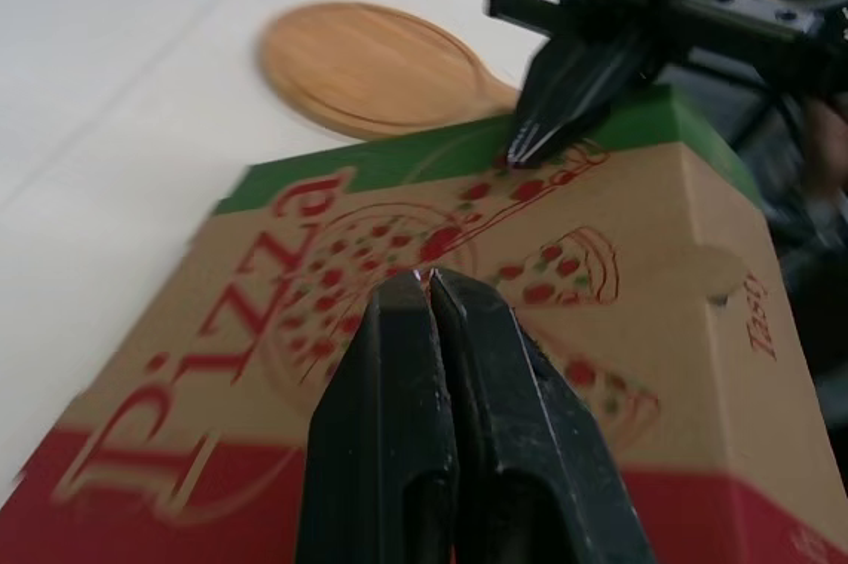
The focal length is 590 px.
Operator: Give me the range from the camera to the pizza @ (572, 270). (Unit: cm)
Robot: 15.9
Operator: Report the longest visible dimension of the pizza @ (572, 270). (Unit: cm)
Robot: 3.3
